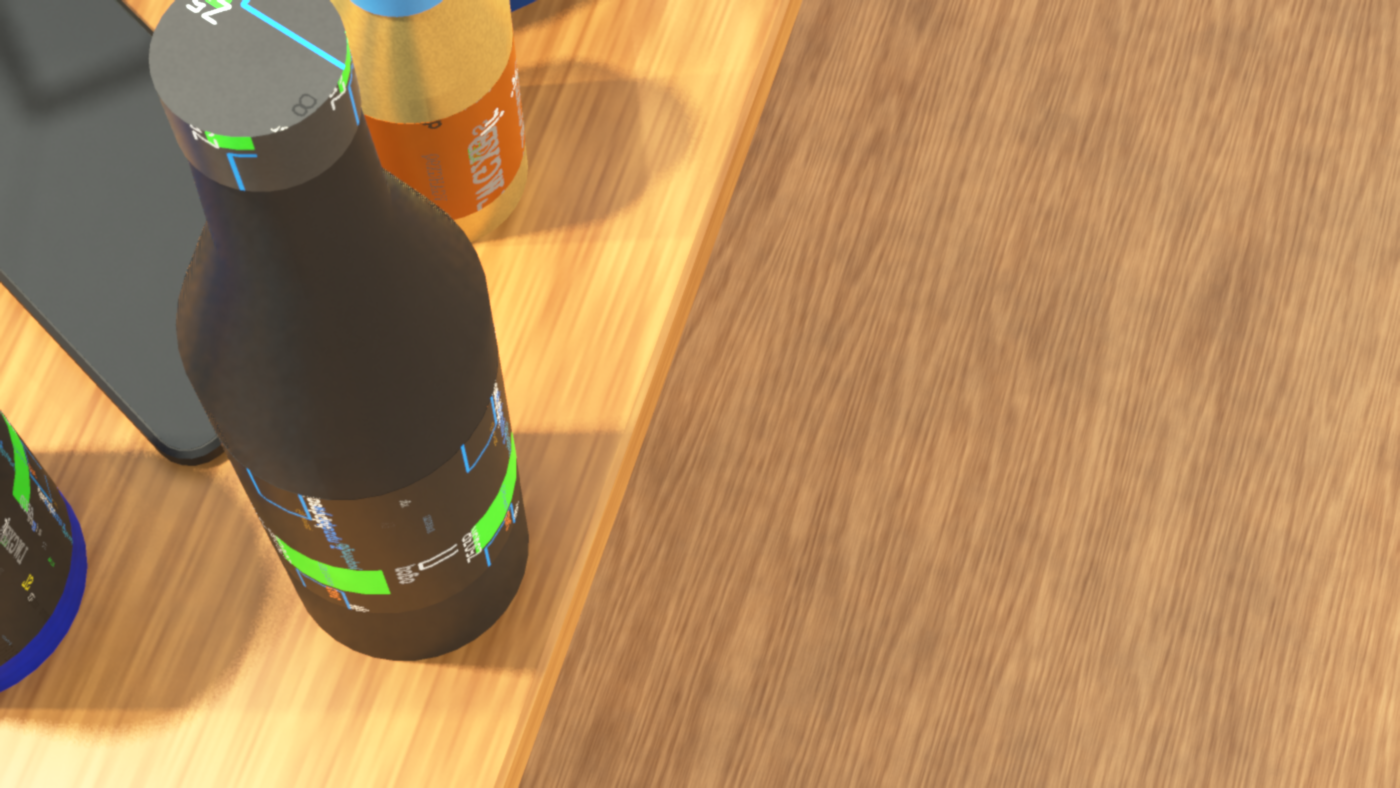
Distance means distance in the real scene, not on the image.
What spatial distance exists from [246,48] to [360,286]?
5.8 cm

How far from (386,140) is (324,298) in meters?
0.156

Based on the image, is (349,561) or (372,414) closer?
(372,414)

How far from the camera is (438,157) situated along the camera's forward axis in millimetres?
527

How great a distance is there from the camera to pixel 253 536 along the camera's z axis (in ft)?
1.767

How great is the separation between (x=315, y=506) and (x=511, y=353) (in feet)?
0.461

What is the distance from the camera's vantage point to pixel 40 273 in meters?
0.556

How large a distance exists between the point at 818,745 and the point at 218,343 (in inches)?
37.47

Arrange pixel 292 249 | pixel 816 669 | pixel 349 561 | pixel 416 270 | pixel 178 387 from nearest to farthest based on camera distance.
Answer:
pixel 292 249 < pixel 416 270 < pixel 349 561 < pixel 178 387 < pixel 816 669

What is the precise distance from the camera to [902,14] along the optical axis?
150.4cm

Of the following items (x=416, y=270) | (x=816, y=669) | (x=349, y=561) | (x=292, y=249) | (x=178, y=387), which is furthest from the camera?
(x=816, y=669)

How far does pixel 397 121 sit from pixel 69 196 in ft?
0.361

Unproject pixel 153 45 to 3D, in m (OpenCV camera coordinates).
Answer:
(-0.083, -0.053, 0.326)

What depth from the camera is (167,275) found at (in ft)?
1.826

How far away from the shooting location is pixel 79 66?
0.581 meters

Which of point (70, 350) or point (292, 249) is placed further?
point (70, 350)

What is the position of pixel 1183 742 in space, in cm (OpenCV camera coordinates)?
(29.4, 21.2, 130.4)

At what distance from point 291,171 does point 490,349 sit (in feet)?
0.305

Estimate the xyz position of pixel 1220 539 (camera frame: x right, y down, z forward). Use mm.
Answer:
(329, 92, 1355)

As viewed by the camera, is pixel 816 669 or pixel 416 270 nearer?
pixel 416 270

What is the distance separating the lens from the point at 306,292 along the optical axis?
1.205 ft

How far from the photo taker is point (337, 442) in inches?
15.62

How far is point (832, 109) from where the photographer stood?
4.832 feet
